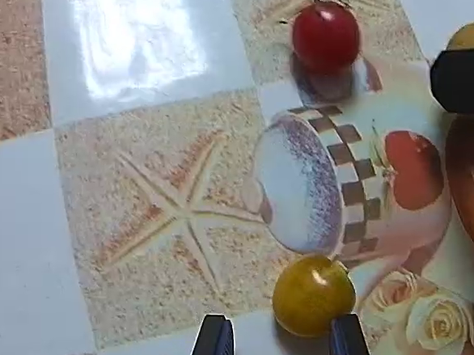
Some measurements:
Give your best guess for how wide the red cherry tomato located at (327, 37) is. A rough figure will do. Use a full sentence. The breadth of the red cherry tomato located at (327, 37) is about 2 centimeters.
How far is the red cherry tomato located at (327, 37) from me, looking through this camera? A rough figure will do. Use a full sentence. From the lens, the red cherry tomato located at (327, 37) is about 14 centimeters away.
